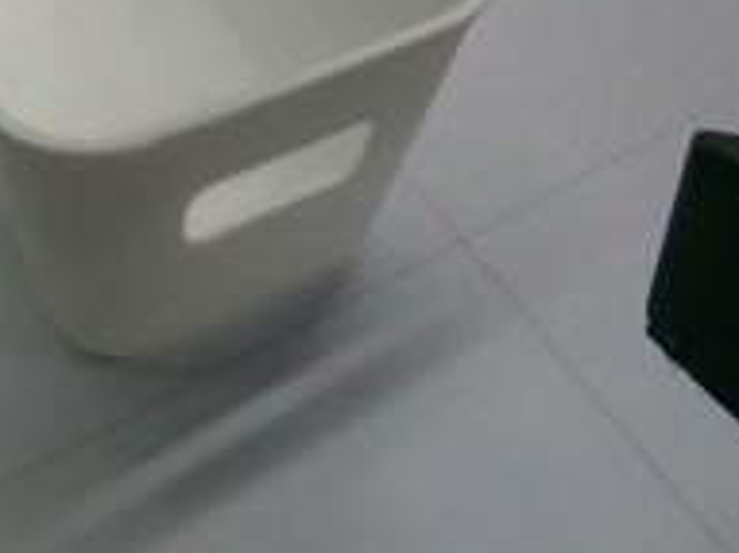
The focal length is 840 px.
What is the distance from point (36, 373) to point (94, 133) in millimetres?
75

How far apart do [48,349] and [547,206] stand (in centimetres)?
14.2

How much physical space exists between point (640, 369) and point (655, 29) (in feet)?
0.409

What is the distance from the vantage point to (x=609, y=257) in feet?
0.803

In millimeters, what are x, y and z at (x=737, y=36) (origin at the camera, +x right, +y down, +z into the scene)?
(117, -79, 298)

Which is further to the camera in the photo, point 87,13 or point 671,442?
point 87,13

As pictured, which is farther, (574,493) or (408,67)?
(574,493)

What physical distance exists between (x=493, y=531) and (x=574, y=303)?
0.066 metres

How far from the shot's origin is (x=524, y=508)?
8.09 inches

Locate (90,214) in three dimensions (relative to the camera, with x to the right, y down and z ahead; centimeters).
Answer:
(-4.6, -1.0, 13.4)

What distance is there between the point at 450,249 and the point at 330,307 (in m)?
0.038

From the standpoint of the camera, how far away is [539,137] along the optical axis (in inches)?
10.32

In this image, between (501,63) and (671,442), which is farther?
(501,63)

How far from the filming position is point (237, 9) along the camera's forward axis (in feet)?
0.824

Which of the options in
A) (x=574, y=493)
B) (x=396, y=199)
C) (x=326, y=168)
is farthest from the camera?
(x=396, y=199)

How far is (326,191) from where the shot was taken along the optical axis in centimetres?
17.7

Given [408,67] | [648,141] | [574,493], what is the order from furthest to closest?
[648,141] → [574,493] → [408,67]

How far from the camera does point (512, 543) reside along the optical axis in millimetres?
201

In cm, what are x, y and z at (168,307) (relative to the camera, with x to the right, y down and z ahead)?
(-4.4, 0.7, 18.1)

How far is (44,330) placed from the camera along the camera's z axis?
20.2 centimetres

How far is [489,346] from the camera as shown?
22.5cm

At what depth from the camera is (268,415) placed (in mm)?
203

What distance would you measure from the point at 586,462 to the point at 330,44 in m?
0.118
